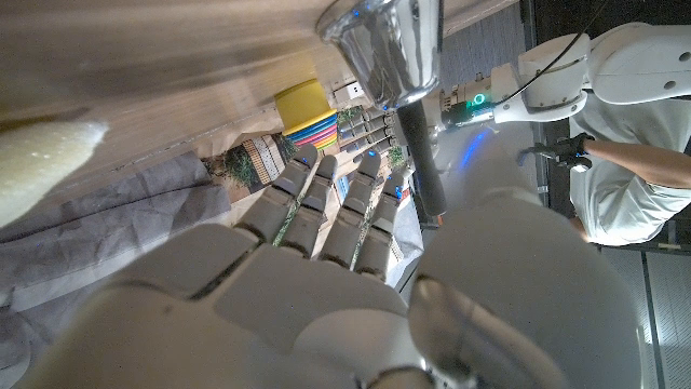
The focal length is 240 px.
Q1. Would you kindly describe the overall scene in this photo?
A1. A close-up view, turned on its side, shows a large pale robotic hand reaching over a wooden surface with some cloth and colourful items on it. Another robot arm and hand can be seen further away, along with a shiny object with a dark shaft. On the right, part of a person in light clothing is visible.

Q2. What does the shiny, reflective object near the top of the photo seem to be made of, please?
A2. Polished metal

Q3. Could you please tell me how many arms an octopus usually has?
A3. Eight

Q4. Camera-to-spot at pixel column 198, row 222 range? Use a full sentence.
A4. The estimated depth of the spot at pixel column 198, row 222 from the camera is 24 in.

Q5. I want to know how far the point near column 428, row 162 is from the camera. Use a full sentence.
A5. From the viewpoint of this photo, the point near column 428, row 162 is 6 in away.

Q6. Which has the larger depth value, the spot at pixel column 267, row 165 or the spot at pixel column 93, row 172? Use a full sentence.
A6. Checking the spot at pixel column 267, row 165 against the spot at pixel column 93, row 172, the farther from the camera turns out to be the spot at pixel column 267, row 165.

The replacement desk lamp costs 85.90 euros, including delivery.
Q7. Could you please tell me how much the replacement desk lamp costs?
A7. 85.90 euros

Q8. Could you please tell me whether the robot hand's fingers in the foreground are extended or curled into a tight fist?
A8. Mostly extended

